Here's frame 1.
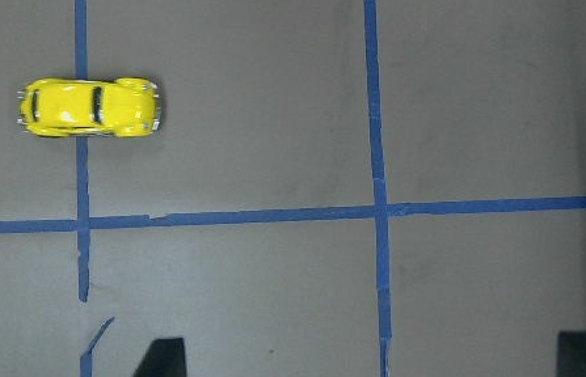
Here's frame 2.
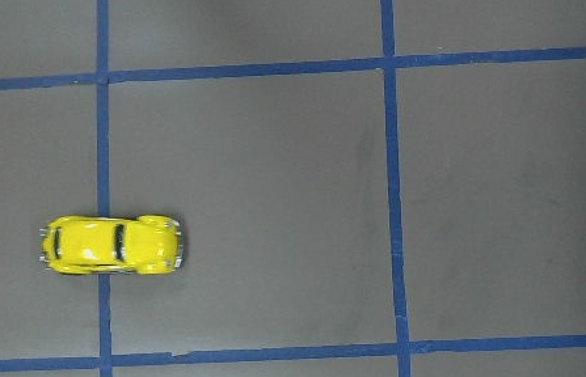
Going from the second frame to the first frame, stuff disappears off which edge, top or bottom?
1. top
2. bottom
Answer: 1
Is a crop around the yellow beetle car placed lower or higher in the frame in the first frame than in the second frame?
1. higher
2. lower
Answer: 1
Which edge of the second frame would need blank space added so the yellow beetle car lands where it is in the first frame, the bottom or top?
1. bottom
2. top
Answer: 1
